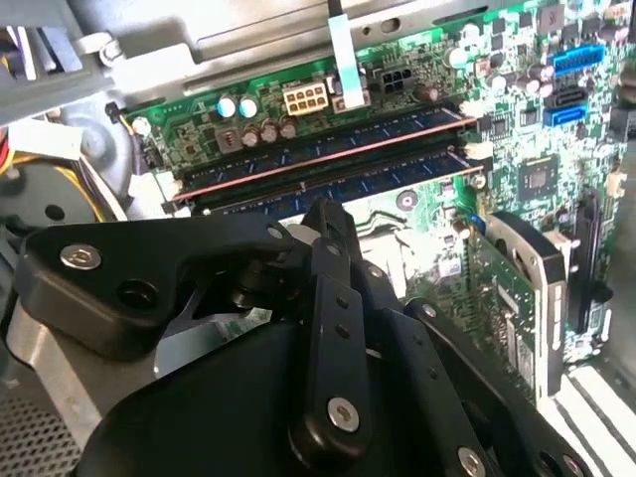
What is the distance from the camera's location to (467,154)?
18.7 cm

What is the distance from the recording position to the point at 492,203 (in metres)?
0.22

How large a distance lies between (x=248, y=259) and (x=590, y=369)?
0.979ft

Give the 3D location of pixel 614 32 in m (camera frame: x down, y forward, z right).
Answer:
(-0.092, 0.175, 0.134)

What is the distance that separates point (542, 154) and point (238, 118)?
0.16 meters

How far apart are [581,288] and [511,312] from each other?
0.09 meters

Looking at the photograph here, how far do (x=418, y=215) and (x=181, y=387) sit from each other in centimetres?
18.1

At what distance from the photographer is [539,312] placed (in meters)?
0.17

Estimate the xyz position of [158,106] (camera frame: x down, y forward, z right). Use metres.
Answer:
(-0.061, 0.183, -0.074)

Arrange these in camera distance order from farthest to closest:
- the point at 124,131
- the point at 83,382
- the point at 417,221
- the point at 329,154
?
the point at 417,221
the point at 124,131
the point at 329,154
the point at 83,382

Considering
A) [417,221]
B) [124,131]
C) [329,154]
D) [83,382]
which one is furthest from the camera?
[417,221]

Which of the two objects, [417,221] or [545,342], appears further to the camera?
[417,221]

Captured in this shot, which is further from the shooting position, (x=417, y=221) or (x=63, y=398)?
(x=417, y=221)

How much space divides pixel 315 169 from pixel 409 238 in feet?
0.23

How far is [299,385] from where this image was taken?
6.8 centimetres

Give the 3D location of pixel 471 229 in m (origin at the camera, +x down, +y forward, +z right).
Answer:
(-0.005, 0.214, 0.085)

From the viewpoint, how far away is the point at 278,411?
0.07 m

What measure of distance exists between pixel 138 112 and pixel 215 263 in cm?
12.6

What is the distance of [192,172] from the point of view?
0.624ft

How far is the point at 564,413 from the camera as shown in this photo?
0.860 ft

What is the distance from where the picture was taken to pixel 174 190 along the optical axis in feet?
0.60

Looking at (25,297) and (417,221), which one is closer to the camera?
(25,297)

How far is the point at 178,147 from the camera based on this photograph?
19.3cm
